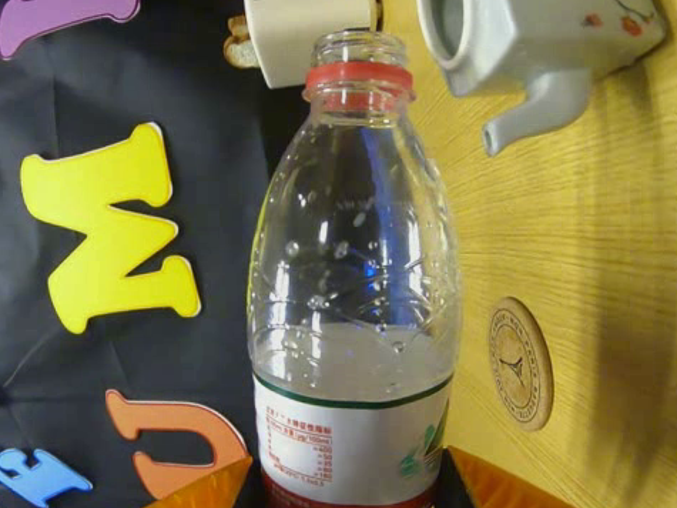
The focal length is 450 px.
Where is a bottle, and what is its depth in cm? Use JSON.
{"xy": [352, 258], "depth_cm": 9.8}
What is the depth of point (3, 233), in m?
0.627
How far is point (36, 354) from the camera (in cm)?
68.9
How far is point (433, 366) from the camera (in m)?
0.103
